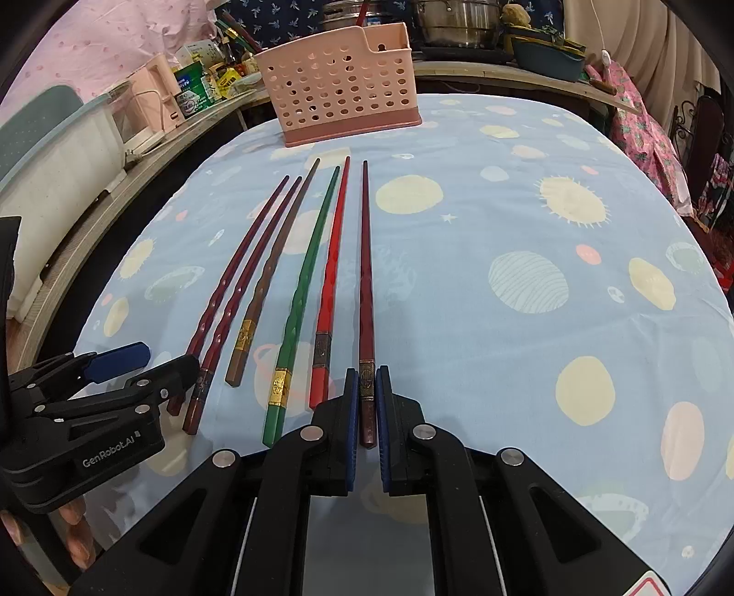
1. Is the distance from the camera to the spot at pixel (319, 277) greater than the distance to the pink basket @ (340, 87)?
No
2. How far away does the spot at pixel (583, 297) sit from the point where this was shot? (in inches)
About 5.0 inches
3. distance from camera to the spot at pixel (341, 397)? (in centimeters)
About 10.0 centimeters
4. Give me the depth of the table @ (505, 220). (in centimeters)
About 17.2 centimeters
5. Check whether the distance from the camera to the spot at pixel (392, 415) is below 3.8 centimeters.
No
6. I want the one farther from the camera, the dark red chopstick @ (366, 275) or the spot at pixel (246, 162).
The spot at pixel (246, 162)
